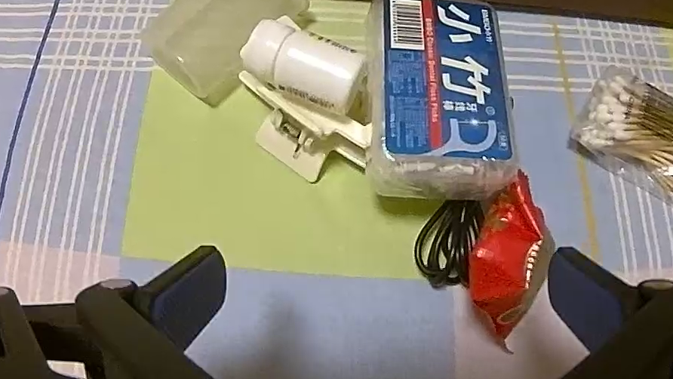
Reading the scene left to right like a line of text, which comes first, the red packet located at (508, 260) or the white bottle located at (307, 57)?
The white bottle.
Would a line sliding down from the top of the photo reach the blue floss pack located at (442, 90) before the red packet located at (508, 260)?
Yes.
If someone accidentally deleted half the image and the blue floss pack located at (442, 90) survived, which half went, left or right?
Left.
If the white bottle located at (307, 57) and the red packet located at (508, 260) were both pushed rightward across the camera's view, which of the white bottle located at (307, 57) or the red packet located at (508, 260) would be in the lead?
The red packet.
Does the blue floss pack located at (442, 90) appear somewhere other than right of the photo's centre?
No.
